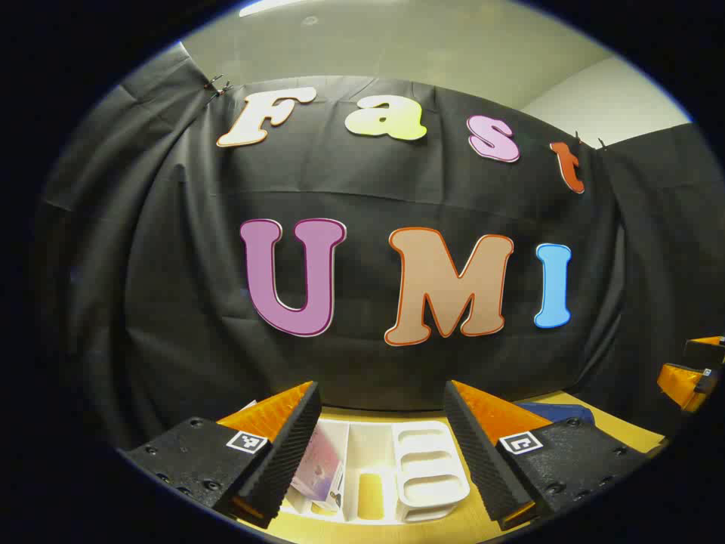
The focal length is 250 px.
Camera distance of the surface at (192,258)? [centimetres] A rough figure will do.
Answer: approximately 57 centimetres
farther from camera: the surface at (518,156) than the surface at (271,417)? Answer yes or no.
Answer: yes
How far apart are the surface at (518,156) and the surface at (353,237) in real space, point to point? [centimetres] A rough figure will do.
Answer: approximately 61 centimetres
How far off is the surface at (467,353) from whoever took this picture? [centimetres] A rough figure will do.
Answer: approximately 58 centimetres
